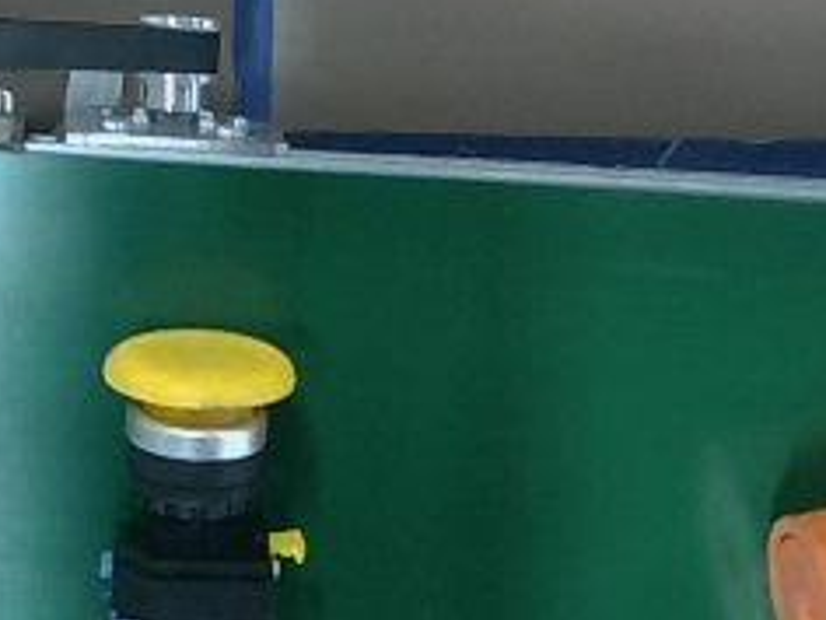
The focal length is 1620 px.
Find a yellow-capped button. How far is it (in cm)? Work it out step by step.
Pixel: (162, 369)
Edge pixels: (103, 371), (292, 371)
Span in the image = 292 - 103 = 189 px
Real span ≈ 4.0 cm
Distance from the camera = focal length · real span / span in the image = 1620 · 4.0 / 189 = 34.3 cm
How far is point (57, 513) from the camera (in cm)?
34.6
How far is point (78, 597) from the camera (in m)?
0.35
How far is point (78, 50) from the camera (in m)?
0.36
